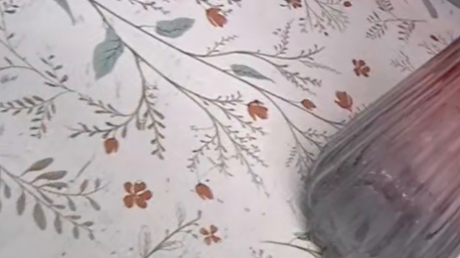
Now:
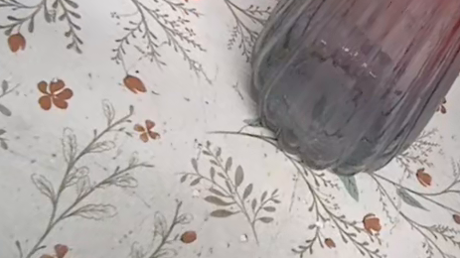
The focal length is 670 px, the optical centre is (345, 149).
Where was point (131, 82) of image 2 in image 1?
[201, 190]
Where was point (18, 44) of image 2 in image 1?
[112, 147]
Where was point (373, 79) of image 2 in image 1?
[414, 212]
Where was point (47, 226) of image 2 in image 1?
out of view
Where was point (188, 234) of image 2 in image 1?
out of view
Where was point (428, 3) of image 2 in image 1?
out of view
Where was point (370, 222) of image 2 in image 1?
out of view
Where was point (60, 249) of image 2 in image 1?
out of view
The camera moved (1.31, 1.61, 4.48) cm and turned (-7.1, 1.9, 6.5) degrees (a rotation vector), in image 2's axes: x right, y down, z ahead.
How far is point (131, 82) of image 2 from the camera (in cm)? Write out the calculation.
Same point in image 1: (201, 190)
Lens distortion: small
Corrected for the turn = (201, 190) rotated by (7.1, -1.9, -6.5) degrees = (179, 124)
Parallax in x = 179 - 131 = 48 px
Pixels from centre = 179 - 345 = -166 px
Depth = (focal length · move right - pixels from centre · move ahead) / parallax = (670 · 1.31 - (-166) · 4.48) / 48 = (877.7 - (-743.68)) / 48 = 1621.38 / 48 = 33.8 cm
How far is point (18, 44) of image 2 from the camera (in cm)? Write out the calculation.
Same point in image 1: (112, 147)
Lens distortion: small, but non-square pixels can throw off triangulation
Depth ≈ 32.4 cm
